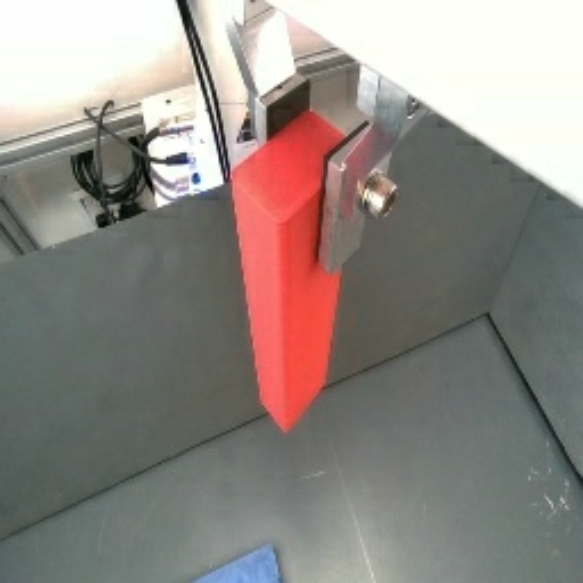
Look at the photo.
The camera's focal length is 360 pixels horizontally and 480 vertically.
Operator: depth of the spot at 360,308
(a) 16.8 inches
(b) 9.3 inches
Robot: a
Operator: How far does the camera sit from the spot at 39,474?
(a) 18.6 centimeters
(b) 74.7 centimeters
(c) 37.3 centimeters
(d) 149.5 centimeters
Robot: c
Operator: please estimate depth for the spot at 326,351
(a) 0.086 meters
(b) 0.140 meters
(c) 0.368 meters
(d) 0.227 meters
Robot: d
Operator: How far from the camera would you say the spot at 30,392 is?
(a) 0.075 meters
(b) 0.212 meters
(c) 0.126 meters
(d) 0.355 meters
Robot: d
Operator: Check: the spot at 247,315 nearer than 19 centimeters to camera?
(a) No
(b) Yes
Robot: a
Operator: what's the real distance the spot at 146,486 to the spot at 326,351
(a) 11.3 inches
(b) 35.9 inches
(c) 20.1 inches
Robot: a
